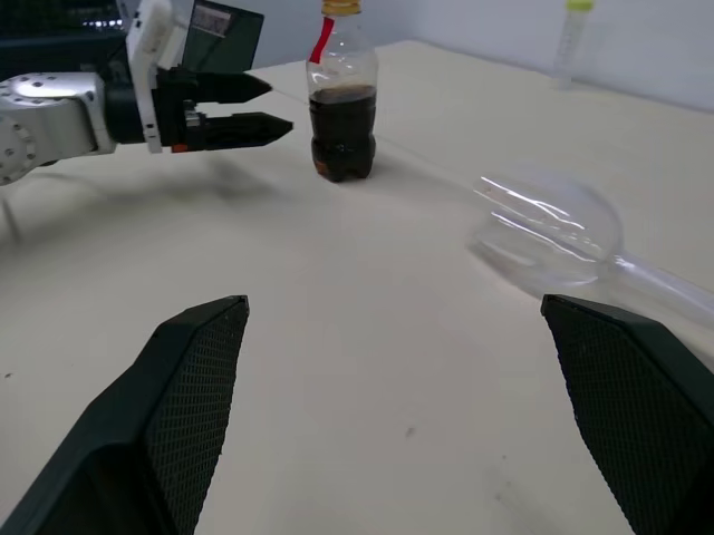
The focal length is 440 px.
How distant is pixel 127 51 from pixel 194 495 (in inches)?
14.12

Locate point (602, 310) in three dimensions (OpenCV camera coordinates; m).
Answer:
(0.049, 0.009, 0.084)

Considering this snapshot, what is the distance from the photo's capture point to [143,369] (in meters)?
0.065

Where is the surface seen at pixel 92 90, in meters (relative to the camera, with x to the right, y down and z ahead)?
(-0.193, -0.129, 0.332)

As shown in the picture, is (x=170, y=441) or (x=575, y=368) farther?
(x=575, y=368)

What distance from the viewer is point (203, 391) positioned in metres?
0.074

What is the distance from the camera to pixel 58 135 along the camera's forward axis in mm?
334

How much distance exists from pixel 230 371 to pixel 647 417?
0.075 meters

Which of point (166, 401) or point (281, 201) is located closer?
point (166, 401)

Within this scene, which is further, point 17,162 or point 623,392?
point 17,162

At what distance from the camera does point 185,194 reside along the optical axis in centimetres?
41.3

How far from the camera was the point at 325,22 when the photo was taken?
362 millimetres

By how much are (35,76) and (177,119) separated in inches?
4.44

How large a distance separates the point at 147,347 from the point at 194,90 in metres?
0.334

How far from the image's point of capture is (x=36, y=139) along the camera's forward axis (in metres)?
0.326

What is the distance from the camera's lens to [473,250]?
0.341m

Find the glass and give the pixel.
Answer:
[552, 229]

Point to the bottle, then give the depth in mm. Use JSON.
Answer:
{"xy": [341, 113], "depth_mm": 381}

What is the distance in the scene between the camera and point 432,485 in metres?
0.199
